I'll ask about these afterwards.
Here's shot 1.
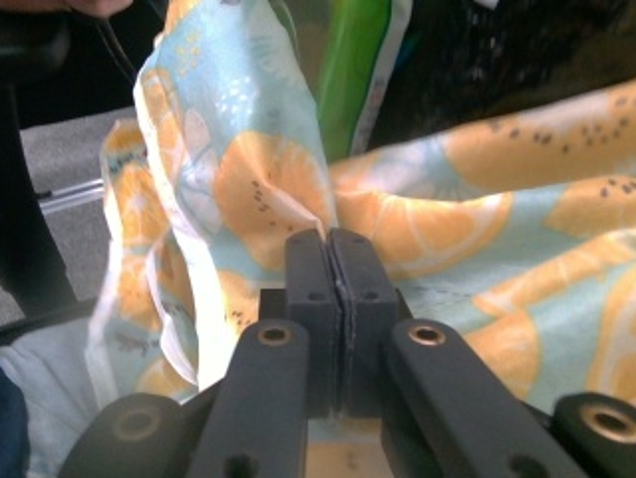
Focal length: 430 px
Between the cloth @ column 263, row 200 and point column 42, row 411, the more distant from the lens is point column 42, row 411.
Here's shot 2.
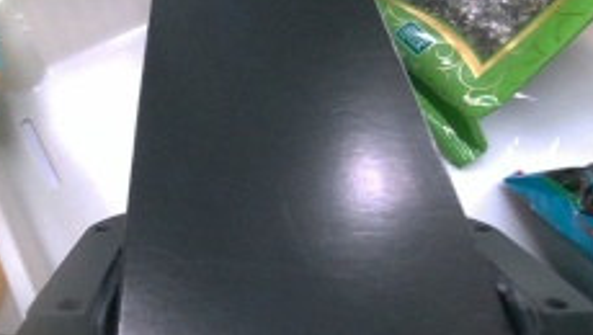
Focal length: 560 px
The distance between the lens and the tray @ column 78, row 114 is 195 mm.
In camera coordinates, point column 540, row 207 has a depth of 159 mm.
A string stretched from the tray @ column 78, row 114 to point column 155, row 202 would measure 132 mm.
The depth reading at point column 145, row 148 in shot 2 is 87 mm.
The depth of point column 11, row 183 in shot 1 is 333 mm.
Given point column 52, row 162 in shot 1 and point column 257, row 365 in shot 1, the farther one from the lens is point column 52, row 162 in shot 1.
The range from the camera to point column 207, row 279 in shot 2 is 71 mm.
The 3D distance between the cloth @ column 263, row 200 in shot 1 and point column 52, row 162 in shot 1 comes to 1604 mm.
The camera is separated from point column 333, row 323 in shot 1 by 81 mm.
